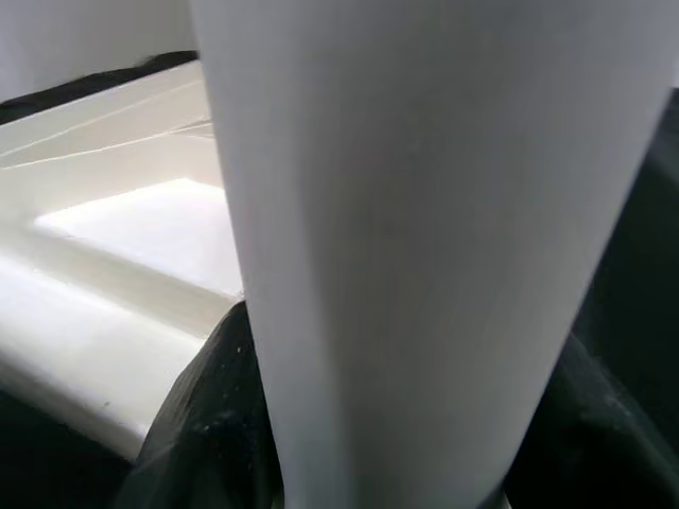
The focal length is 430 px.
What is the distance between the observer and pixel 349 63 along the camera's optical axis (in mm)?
46

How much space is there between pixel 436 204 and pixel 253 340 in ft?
0.11

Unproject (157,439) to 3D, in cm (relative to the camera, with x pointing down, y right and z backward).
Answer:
(2.5, -2.4, -5.6)

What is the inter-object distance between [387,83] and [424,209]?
14mm

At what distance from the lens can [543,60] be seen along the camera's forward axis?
0.04 meters

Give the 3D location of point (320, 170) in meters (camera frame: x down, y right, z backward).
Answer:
(-0.009, -0.002, -0.051)

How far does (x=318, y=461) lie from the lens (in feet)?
0.19

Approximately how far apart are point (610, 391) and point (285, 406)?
4.4 centimetres

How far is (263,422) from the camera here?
0.190 feet

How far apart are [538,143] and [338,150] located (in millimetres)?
22

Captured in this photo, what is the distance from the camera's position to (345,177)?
0.165ft

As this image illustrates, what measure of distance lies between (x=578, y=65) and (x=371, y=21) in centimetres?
2.2

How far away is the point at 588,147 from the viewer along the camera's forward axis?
0.05 m

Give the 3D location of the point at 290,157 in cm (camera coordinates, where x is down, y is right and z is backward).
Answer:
(-1.1, -0.6, -5.3)

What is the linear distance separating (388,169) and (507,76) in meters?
0.01

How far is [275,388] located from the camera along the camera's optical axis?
59 millimetres

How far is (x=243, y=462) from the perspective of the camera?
0.184ft

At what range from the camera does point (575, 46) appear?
0.04m
